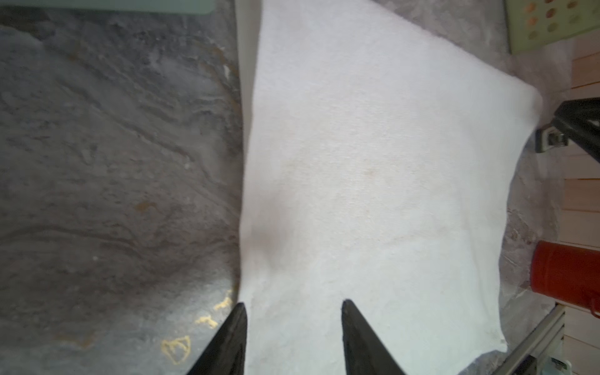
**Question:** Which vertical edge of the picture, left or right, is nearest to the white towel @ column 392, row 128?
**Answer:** Right

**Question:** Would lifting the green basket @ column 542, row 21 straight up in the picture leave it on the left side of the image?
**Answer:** No

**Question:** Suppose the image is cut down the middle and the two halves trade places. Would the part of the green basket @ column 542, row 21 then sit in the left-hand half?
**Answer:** Yes

